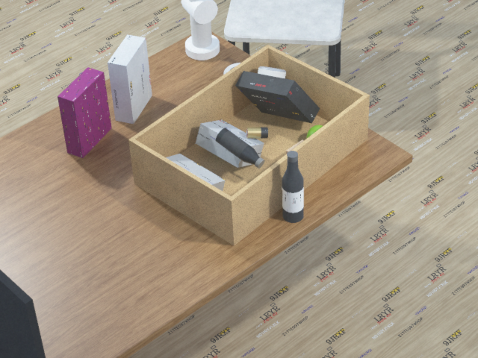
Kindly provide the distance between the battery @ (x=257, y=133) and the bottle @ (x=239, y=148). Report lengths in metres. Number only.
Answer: 0.13
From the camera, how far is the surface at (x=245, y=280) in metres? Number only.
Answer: 4.25
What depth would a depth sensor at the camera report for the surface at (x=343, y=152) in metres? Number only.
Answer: 3.62
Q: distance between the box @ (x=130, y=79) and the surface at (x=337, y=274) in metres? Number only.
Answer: 1.08
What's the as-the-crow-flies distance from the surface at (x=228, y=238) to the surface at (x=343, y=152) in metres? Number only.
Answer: 0.48
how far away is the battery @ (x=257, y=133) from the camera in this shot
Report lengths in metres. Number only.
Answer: 3.59
